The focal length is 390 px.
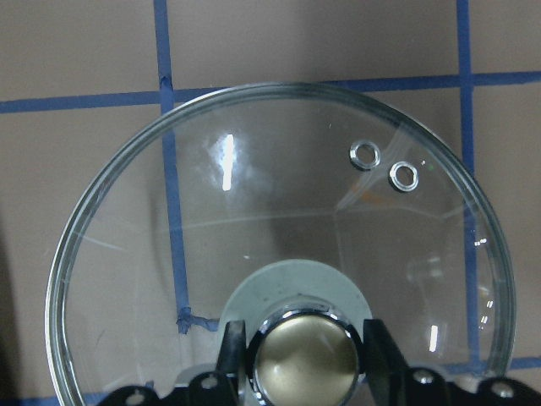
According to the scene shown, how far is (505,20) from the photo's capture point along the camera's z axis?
1.022 ft

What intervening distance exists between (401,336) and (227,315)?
0.675 feet

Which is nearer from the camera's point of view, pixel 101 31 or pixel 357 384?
pixel 357 384

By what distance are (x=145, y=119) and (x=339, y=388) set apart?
243 millimetres

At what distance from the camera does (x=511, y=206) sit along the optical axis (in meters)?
0.322

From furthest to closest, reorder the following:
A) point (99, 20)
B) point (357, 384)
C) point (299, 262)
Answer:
point (99, 20) → point (299, 262) → point (357, 384)

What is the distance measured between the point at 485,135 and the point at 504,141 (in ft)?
0.054

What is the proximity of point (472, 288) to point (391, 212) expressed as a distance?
9.7 centimetres

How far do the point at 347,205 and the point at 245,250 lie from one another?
0.089m

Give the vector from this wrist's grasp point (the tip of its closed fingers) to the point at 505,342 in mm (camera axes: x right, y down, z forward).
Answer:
(123, 23, 67)

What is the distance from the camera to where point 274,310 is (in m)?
0.158

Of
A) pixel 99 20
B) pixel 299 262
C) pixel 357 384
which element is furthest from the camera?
pixel 99 20

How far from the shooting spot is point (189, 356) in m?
0.319

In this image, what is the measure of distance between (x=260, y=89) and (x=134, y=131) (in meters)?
0.138

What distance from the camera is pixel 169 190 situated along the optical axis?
12.19 inches

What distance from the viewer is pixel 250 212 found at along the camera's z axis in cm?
31.2

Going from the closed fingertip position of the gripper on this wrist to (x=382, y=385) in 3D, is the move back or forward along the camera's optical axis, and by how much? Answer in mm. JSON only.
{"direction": "back", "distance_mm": 34}

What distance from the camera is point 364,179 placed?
1.021 feet

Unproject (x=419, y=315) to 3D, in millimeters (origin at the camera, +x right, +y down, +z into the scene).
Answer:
(122, 95, 327)

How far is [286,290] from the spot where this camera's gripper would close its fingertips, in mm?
23

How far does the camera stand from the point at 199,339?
31.9cm

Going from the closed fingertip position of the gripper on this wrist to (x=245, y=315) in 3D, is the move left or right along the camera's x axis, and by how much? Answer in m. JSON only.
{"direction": "left", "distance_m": 0.024}

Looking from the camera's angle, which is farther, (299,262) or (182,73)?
(182,73)

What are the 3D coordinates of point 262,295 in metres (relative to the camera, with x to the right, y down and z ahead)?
(-0.005, 0.040, 0.169)

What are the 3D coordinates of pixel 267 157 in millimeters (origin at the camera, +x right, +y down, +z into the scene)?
(-5, -35, 304)

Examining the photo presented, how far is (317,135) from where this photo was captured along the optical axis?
0.305 meters
